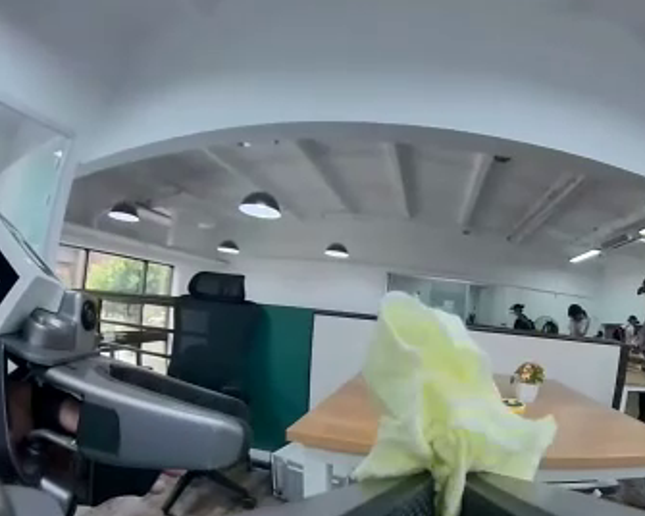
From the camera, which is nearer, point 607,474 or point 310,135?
point 607,474

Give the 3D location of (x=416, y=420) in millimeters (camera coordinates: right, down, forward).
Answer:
(29, 54, 84)

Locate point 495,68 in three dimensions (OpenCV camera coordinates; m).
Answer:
(1.055, -1.414, 1.716)

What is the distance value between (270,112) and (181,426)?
235.9 cm

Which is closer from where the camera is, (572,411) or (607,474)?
(607,474)

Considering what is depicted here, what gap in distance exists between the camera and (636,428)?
401 millimetres

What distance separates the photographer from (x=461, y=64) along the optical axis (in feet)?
5.896

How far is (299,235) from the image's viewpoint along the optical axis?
6311 mm

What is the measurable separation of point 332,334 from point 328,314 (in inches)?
4.36

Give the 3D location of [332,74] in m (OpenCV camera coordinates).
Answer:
(-0.012, -1.311, 2.087)

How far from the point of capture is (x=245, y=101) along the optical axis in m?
2.293

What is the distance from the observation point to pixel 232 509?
4.151ft

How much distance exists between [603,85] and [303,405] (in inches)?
122.15

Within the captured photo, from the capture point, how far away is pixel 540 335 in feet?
3.986

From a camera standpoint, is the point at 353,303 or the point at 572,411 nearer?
the point at 572,411

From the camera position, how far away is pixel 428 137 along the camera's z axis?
1.885 meters

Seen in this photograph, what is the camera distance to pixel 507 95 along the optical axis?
1.651m

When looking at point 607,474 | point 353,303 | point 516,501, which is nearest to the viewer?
point 516,501

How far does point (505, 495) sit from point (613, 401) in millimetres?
1944

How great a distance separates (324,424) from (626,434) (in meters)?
0.812

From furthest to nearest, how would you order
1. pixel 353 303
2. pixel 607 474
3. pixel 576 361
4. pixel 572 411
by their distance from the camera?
pixel 353 303, pixel 576 361, pixel 572 411, pixel 607 474

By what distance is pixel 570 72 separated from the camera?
1541mm

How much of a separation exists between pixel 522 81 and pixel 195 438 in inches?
95.84
